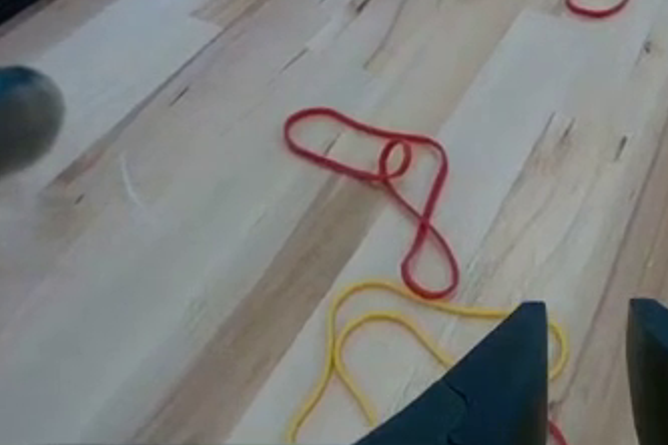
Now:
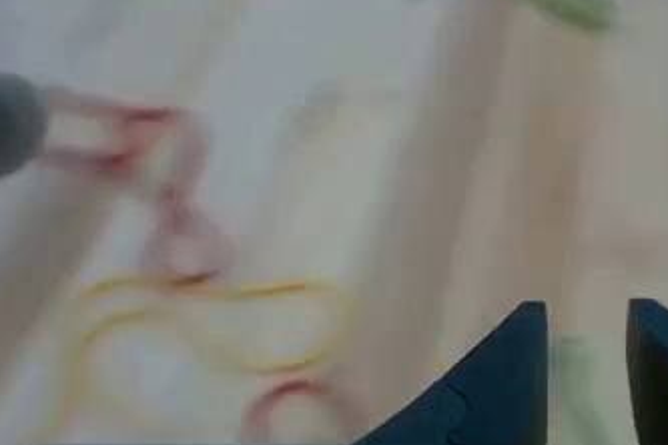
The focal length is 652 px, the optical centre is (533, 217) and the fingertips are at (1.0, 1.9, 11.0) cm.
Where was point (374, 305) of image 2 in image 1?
[591, 346]
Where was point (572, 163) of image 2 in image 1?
out of view
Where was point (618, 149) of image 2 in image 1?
out of view
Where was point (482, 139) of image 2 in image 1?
out of view
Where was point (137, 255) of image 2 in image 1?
[392, 264]
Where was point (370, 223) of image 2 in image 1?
[592, 265]
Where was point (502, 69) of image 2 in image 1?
out of view
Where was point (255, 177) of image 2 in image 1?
[492, 207]
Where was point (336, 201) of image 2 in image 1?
[562, 239]
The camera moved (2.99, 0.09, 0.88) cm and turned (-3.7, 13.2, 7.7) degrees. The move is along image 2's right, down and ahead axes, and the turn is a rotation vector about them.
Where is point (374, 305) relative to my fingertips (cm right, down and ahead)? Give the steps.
Same point in image 1: (591, 346)
Lens distortion: small
With the camera's turn undone = (591, 346) rotated by (3.7, -13.2, -7.7) degrees = (455, 304)
Disparity in x = 455 − 374 = 81 px
Pixels from centre = 455 − 533 = -78 px
Depth = (focal length × move right − pixels from centre × move ahead) / disparity = (652 × 2.99 − (-78) × 0.88) / 81 = (1949.48 − (-68.64)) / 81 = 2018.12 / 81 = 24.9 cm
Right of the camera = (x − centre x) × depth / focal length = (374 − 533) × 24.9 / 652 = -6.1 cm
Down from the camera = (y − centre y) × depth / focal length = (305 − 217) × 24.9 / 652 = 3.4 cm
Offset = (right, down, depth) − fingertips = (-6.1, 3.4, 24.9) − (1.0, 1.9, 11.0) = (-7.1, 1.5, 13.9) cm
If I closed now, would that point be between the fingertips? no
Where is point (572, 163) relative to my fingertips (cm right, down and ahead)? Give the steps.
Same point in image 1: out of view, so can't triangulate
Depth ≈ 29.8 cm
Right of the camera = (x − centre x) × depth / focal length = (572 − 533) × 29.8 / 652 = 1.8 cm
Down from the camera = (y − centre y) × depth / focal length = (163 − 217) × 29.8 / 652 = -2.5 cm
Offset = (right, down, depth) − fingertips = (1.8, -2.5, 29.8) − (1.0, 1.9, 11.0) = (0.8, -4.4, 18.8) cm
If I closed now, would that point be between the fingertips? no
